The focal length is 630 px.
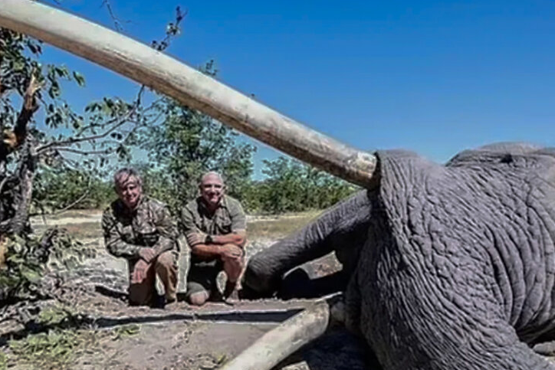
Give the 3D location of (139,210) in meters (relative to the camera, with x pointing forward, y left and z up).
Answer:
(4.44, 0.97, -0.18)

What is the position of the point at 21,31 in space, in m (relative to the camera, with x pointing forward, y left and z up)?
(2.33, 0.94, 0.56)

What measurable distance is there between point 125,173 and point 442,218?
2538mm

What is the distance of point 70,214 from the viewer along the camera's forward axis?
10575 mm

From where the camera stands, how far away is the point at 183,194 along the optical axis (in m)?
10.7

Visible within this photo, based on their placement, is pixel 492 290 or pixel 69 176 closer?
pixel 492 290

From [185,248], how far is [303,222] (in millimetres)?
4104

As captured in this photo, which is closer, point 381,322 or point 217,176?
point 381,322

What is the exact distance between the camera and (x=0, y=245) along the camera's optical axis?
388 cm

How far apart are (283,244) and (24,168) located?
1752mm

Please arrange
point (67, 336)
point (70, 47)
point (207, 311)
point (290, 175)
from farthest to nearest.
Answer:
point (290, 175)
point (207, 311)
point (67, 336)
point (70, 47)

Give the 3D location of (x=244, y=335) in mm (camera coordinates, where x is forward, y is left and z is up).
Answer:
(3225, 167, -775)

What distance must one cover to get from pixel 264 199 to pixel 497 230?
14.4 meters

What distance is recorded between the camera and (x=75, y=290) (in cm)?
453

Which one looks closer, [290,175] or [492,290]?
[492,290]

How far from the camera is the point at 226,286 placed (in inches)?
179

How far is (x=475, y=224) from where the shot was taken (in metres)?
2.49

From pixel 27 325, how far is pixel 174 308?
94 centimetres

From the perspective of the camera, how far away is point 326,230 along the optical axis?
3.95 m

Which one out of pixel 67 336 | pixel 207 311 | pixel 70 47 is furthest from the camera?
pixel 207 311

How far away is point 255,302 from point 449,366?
2.16 meters

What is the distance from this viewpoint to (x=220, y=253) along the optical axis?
14.3 feet

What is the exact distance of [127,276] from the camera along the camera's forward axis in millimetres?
5725
